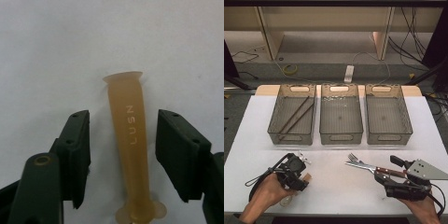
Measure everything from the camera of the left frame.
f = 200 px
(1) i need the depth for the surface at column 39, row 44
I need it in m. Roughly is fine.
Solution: 0.12 meters.
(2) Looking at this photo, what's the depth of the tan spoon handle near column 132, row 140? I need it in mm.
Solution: 101 millimeters.
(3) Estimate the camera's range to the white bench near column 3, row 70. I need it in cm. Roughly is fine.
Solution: 12 centimeters.
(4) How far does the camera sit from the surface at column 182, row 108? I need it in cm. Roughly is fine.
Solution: 12 centimeters.
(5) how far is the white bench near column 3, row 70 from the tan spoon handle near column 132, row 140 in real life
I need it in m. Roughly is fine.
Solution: 0.08 meters.
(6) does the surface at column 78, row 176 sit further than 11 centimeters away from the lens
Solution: No.
